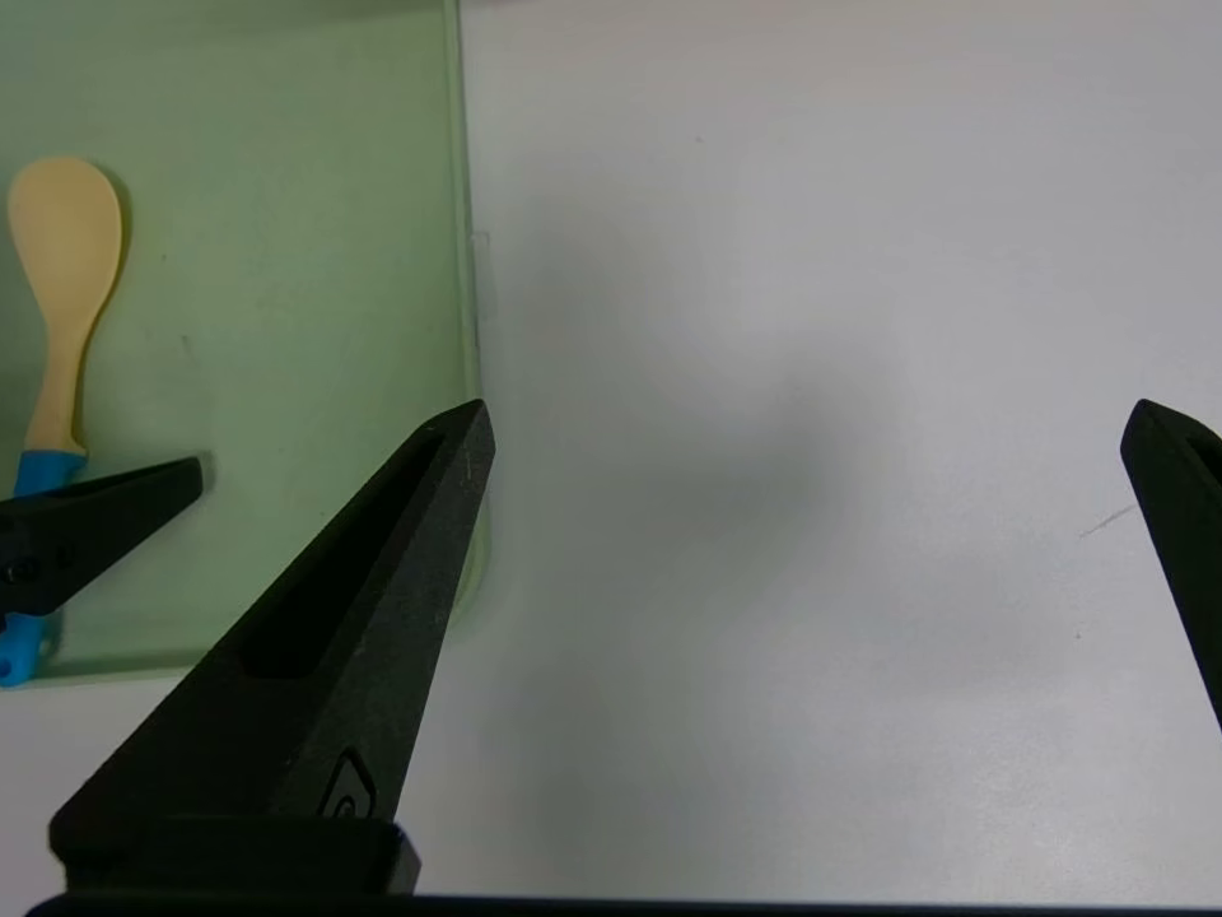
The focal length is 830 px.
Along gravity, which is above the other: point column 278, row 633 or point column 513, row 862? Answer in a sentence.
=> Point column 278, row 633 is higher.
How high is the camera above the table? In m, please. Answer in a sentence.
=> It's 0.270 meters up.
